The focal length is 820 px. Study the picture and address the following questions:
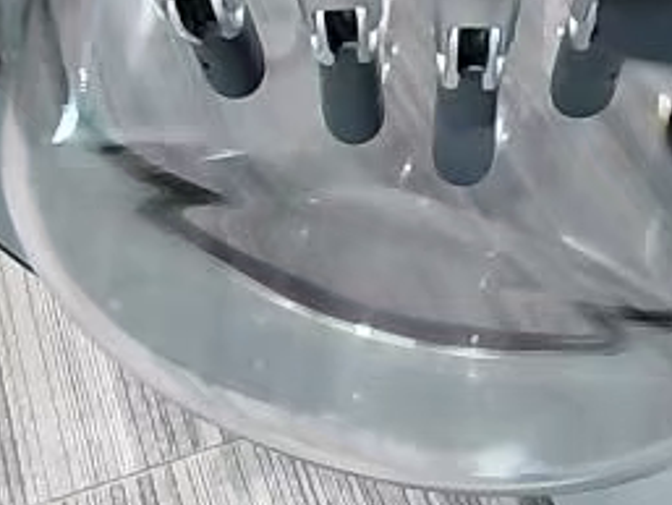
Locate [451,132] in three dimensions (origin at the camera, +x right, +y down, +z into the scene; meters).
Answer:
(0.027, -0.028, 0.189)

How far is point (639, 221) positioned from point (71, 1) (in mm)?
161

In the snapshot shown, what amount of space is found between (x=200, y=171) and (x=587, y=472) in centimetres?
14.5

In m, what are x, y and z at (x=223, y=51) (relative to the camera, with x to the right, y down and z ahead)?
(-0.021, -0.039, 0.159)

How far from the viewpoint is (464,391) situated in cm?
25.6

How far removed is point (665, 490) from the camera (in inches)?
16.78

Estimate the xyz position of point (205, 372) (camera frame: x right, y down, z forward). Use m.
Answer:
(-0.038, 0.036, 0.252)

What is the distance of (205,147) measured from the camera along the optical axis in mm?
234

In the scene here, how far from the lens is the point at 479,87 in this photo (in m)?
0.17

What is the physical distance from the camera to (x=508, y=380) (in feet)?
0.84

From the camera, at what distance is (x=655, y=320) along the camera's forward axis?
0.790 ft

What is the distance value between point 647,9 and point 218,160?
18.3 cm

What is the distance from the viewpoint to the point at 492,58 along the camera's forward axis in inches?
6.11

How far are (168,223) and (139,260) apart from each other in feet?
0.04

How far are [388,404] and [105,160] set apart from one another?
0.362ft

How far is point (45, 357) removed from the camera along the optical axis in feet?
1.99

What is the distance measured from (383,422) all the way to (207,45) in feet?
0.46

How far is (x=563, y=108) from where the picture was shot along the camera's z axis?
18.1cm
